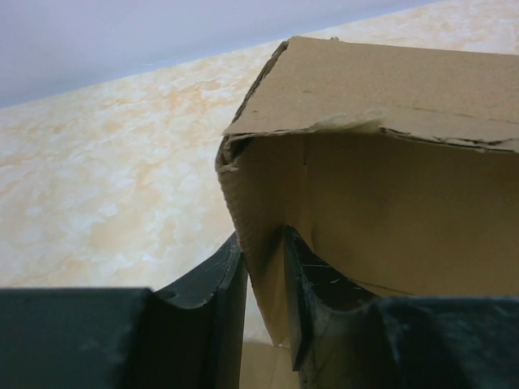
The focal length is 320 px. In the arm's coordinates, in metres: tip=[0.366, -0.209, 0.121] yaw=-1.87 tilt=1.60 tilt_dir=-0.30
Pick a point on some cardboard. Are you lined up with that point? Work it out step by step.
Cardboard: at (336, 162)
Spot straight below the gripper: (281, 318)
Error right in the picture ≈ 0.036 m
Error up in the picture ≈ 0.031 m
Picture right, in the arm's axes = (cos(yaw), sin(yaw)) = (cos(-1.87), sin(-1.87)) = (-0.295, -0.956)
Picture up, in the arm's axes = (-sin(yaw), cos(yaw)) = (0.956, -0.295)
Move = error right × picture right + error up × picture up = 0.036 × (-0.295, -0.956) + 0.031 × (0.956, -0.295) = (0.019, -0.044) m
Goal = tip + move = (0.366, -0.209) + (0.019, -0.044) = (0.385, -0.253) m
Length of the move = √(0.019² + (-0.044)²) = 0.048 m
Lined up (within 0.02 m)? 0.048 ≥ 0.02, so no
